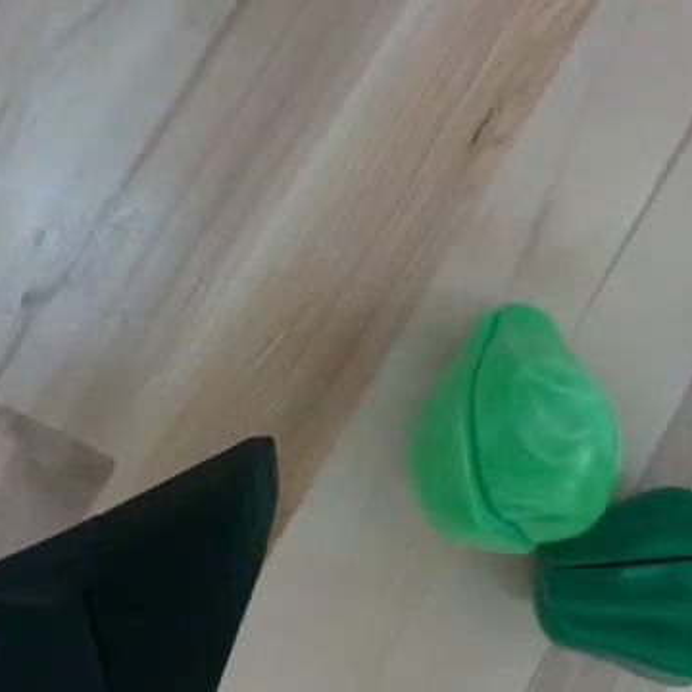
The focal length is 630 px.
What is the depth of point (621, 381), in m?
0.188
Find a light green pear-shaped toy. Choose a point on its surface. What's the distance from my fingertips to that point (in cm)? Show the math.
Where the fingertips would meet: at (484, 461), depth: about 11.0 cm
Light green pear-shaped toy: at (518, 443), depth: about 13.2 cm
Ahead = object depth - fingertip depth = 13.2 - 11.0 = 2.2 cm
Right of the fingertips: about 0.9 cm
Down from the fingertips: about 0.0 cm
Straight-line distance = sqrt(ahead^2 + right^2 + down^2) = sqrt(2.2^2 + 0.9^2 + 0.0^2) = 2.4 cm
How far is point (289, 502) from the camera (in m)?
0.162
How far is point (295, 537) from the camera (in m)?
0.163
